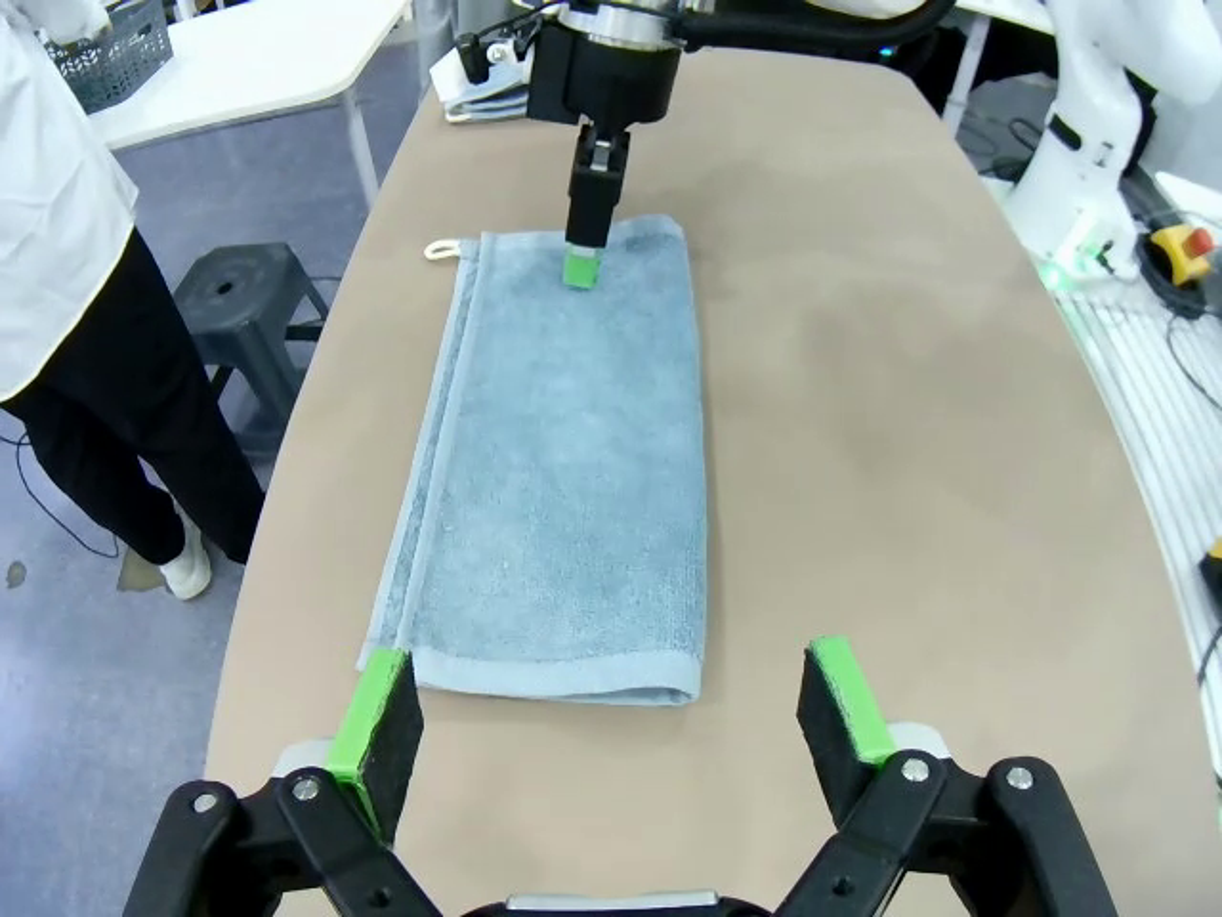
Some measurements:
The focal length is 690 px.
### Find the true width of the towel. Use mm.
The width across the towel works out to 175 mm.

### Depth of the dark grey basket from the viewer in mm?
The camera is separated from the dark grey basket by 778 mm.

